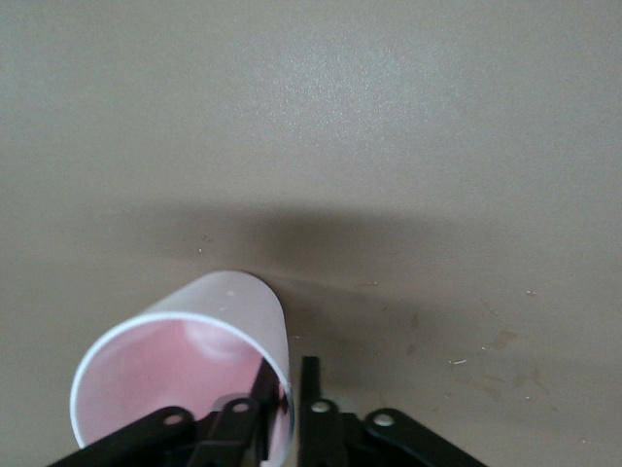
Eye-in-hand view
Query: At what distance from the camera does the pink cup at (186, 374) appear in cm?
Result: 19.3
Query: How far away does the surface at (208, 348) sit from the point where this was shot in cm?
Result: 21.1
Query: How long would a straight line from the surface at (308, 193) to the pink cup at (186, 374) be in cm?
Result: 11.2
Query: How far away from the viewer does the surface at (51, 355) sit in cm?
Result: 22.1
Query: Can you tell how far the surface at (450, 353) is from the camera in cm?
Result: 21.0
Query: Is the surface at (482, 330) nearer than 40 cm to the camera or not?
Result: Yes
